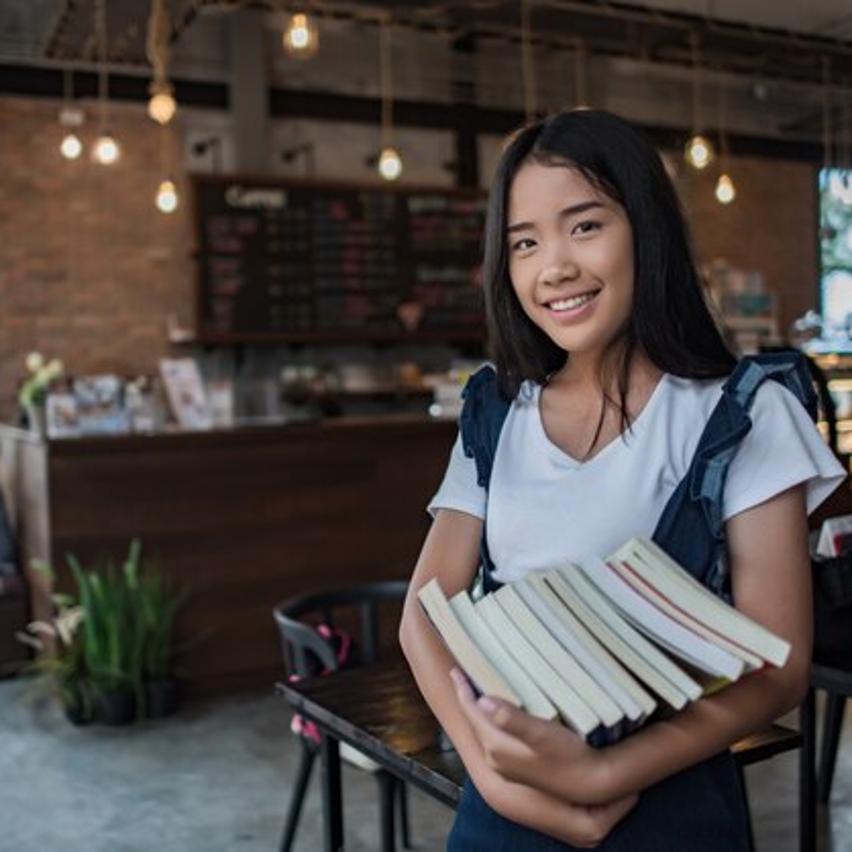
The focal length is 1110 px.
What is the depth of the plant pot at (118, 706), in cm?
439.8
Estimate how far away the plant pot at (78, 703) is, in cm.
443.4
